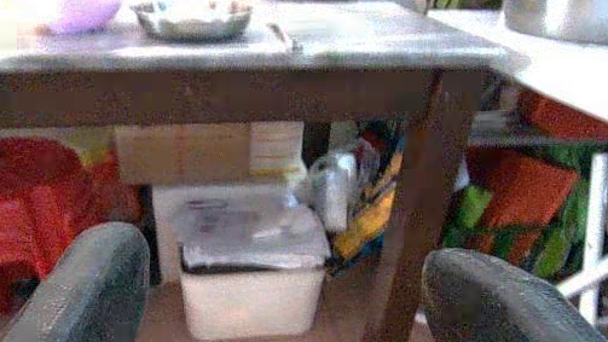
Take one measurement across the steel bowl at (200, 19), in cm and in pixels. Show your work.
True size ~ 13.5 cm
Edge pixels: (138, 17), (249, 21)
Size in the image = sqrt((249 - 138)**2 + (21 - 17)**2) = 111 px
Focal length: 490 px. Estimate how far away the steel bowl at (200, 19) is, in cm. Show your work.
Depth = focal length * true size / size in the image = 490 * 13.5 / 111 = 59.6 cm
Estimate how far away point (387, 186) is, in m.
1.06
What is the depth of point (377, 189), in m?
1.09
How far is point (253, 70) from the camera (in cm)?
59.7
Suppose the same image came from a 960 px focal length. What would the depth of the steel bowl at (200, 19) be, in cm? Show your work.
Depth = focal length * true size / size in the image = 960 * 13.5 / 111 = 116.8 cm
